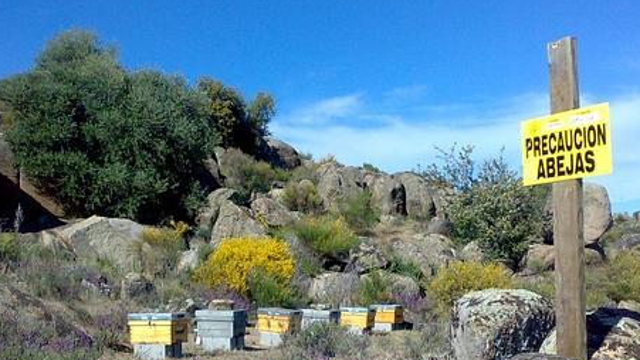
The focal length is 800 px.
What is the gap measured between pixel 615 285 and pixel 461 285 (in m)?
3.78

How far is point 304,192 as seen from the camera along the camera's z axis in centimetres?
3499

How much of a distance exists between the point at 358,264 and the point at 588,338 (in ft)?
54.5

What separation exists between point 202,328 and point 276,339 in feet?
4.29

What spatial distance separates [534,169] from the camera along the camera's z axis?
6.34 meters

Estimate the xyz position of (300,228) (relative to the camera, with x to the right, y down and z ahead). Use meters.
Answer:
(-0.63, 1.54, 25.32)

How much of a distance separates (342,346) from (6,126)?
22719 millimetres

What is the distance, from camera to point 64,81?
1102 inches

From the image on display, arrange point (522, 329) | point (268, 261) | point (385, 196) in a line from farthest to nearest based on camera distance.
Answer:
point (385, 196) > point (268, 261) > point (522, 329)

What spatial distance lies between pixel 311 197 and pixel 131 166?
9870 millimetres

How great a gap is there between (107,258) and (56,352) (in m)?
11.5

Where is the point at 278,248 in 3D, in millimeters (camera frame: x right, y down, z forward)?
(-1024, 1709, 19940)

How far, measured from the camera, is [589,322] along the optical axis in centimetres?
667

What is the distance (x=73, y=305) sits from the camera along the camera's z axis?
1454cm

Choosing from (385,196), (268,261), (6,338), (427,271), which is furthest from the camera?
(385,196)

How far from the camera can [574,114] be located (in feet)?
19.7

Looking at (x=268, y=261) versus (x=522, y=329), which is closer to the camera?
(x=522, y=329)

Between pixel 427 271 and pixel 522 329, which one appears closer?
pixel 522 329

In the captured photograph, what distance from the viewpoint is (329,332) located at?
1216 centimetres

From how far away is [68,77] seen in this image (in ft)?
91.7

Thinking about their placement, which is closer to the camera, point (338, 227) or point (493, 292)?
point (493, 292)

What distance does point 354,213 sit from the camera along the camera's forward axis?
33.2m

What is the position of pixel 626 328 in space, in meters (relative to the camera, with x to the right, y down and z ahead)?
(2.42, 1.17, 6.43)
